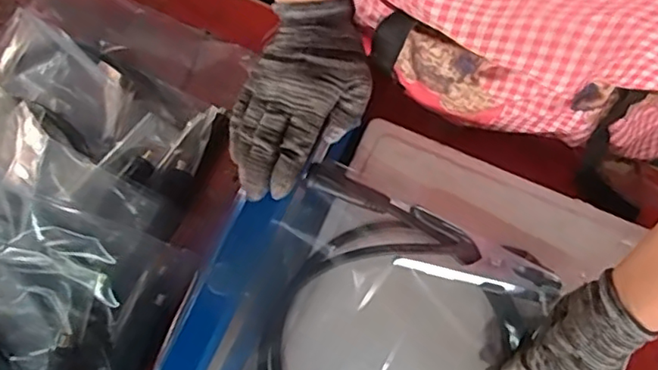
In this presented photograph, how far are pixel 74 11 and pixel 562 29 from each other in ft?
1.624

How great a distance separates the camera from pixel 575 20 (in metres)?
0.325

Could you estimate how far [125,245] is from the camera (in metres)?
0.540

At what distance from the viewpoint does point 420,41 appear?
434 millimetres

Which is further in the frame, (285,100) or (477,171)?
(477,171)

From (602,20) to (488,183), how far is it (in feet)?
0.723

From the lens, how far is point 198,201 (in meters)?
0.578

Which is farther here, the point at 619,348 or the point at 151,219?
the point at 151,219

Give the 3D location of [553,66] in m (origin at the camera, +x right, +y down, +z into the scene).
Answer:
(0.133, -0.069, 0.351)

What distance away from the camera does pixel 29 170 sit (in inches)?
20.50

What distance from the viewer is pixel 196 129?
22.45 inches

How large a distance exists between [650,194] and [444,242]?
0.241m

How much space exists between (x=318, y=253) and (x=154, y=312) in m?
0.157

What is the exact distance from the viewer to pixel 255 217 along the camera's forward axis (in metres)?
0.469

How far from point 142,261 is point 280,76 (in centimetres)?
21.9

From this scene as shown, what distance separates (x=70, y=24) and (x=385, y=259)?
1.315 ft

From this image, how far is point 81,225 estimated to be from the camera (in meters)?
0.537

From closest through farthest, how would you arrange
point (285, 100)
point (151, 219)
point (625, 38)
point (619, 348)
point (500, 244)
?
point (625, 38)
point (619, 348)
point (285, 100)
point (500, 244)
point (151, 219)

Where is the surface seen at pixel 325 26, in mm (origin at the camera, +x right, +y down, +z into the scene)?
(0, -116, 457)

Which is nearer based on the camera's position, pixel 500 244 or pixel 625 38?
pixel 625 38

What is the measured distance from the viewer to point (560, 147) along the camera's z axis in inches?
22.11

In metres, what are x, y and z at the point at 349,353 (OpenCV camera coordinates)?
(0.018, 0.139, 0.477)

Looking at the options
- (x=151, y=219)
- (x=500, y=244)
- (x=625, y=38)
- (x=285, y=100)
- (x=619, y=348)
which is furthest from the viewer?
(x=151, y=219)
